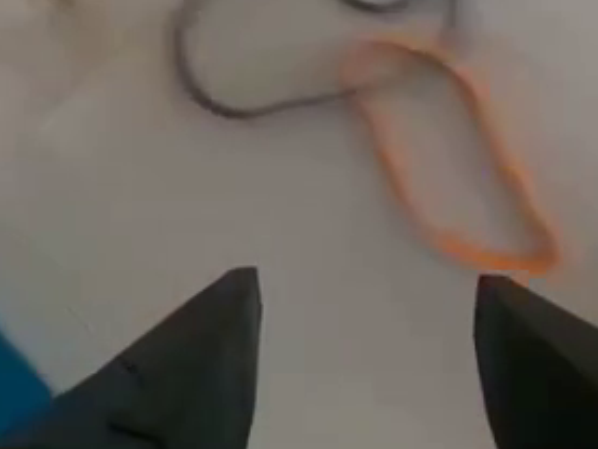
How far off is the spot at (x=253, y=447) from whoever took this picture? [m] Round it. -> 0.20
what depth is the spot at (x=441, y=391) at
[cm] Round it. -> 20
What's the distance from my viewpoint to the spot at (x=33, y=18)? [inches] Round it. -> 6
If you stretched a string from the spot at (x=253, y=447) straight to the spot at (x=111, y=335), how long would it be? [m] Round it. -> 0.05
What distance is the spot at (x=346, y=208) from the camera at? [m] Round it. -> 0.18
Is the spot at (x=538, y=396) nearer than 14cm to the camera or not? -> yes
